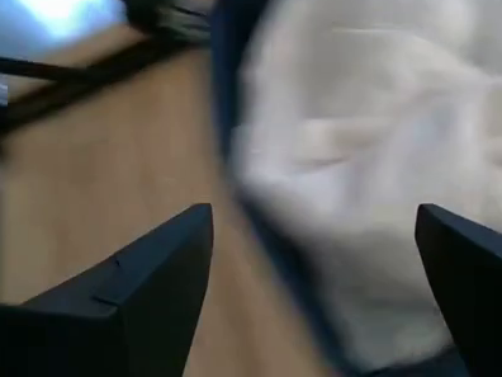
- Would the gripper have to move left or right to meet the small white garment at (418, 89)?
- Right.
- how far ahead along the gripper direction is the small white garment at (418, 89)
- 23.5 cm.
